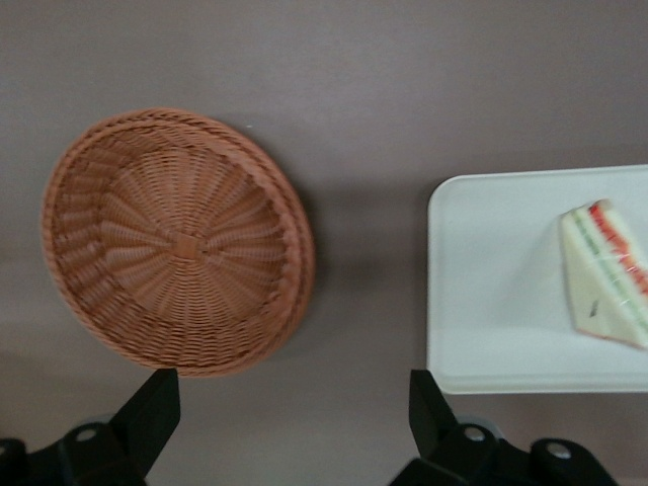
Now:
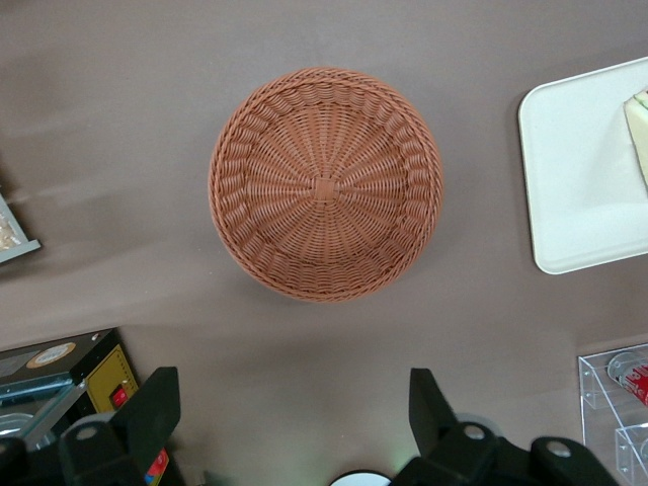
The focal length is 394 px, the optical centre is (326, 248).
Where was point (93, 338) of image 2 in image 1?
out of view
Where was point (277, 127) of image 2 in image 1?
[141, 164]
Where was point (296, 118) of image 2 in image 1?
[162, 159]
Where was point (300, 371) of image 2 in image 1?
hidden
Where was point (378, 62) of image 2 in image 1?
[269, 110]
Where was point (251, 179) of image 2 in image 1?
[108, 217]
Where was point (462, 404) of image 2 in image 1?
out of view
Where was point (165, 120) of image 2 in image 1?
[18, 130]
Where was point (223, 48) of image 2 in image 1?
[90, 59]
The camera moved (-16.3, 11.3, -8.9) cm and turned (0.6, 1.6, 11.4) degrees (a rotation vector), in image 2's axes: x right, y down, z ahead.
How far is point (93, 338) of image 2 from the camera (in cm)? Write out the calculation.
Same point in image 1: out of view, so can't triangulate
Depth ≈ 57.9 cm
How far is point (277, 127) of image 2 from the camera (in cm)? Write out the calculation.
Same point in image 1: (141, 164)
Lens distortion: small
Corrected for the turn = (141, 164) rotated by (-0.6, -1.6, -11.4) degrees = (115, 207)
Parallax in x = 115 − 277 = -162 px
Pixels from centre = 115 − 326 = -211 px
Depth = (focal length × move right − pixels from centre × move ahead) / parallax = (394 × (-16.3) − (-211) × (-8.9)) / (-162) = (-6422.2 − 1877.9) / (-162) = -8300.1 / (-162) = 51.2 cm
